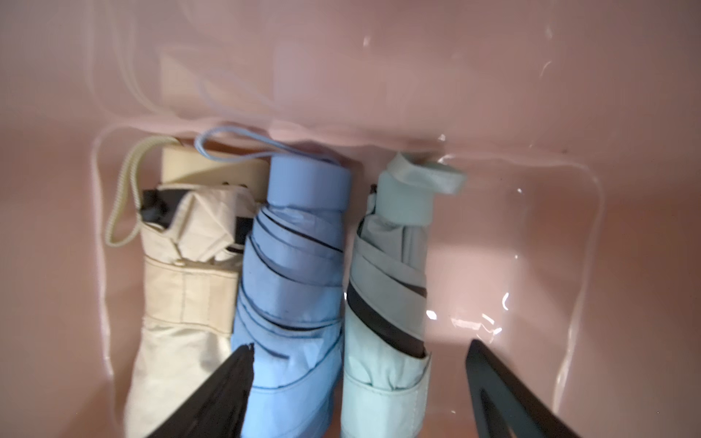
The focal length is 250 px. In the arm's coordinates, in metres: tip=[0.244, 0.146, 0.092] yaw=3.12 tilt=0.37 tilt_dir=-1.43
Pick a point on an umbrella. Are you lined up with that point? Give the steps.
Umbrella: pixel (388, 358)
Where the gripper would land: (361, 325)
Gap right in the image ≈ 0.012 m
Gap up in the image ≈ -0.013 m
Image right, in the arm's axes = (cos(yaw), sin(yaw)) = (cos(3.12), sin(3.12)) = (-1.000, 0.022)
Image up, in the arm's axes = (-sin(yaw), cos(yaw)) = (-0.022, -1.000)
Move = gap right · image right + gap up · image up = 0.012 · (-1.000, 0.022) + (-0.013) · (-0.022, -1.000) = (-0.012, 0.013) m
New position = tip + move = (0.244, 0.146) + (-0.012, 0.013) = (0.232, 0.159) m
Distance to move = √((-0.012)² + 0.013²) = 0.018 m
Lined up (within 0.02 m)? 0.018 < 0.02, so yes
